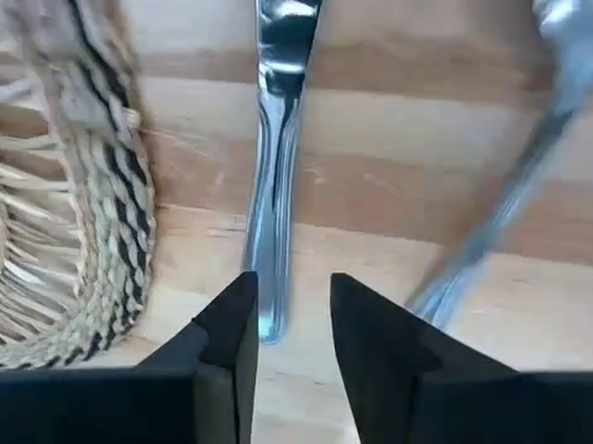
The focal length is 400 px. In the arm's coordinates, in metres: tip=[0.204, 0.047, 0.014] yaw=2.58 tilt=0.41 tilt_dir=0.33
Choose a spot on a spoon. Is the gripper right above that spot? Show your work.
Spoon: at (513, 202)
Where the gripper would land: (319, 236)
Error right in the picture ~ 0.050 m
Error up in the picture ~ 0.022 m
Picture right, in the arm's axes = (cos(yaw), sin(yaw)) = (cos(2.58), sin(2.58)) = (-0.846, 0.533)
Picture up, in the arm's axes = (-sin(yaw), cos(yaw)) = (-0.533, -0.846)
Move = error right * picture right + error up * picture up = 0.050 * (-0.846, 0.533) + 0.022 * (-0.533, -0.846) = (-0.054, 0.008) m
Target = tip + move = (0.204, 0.047) + (-0.054, 0.008) = (0.150, 0.055) m
Distance to move = sqrt((-0.054)**2 + 0.008**2) = 0.055 m
Lined up (within 0.02 m)? 0.055 >= 0.02, so no
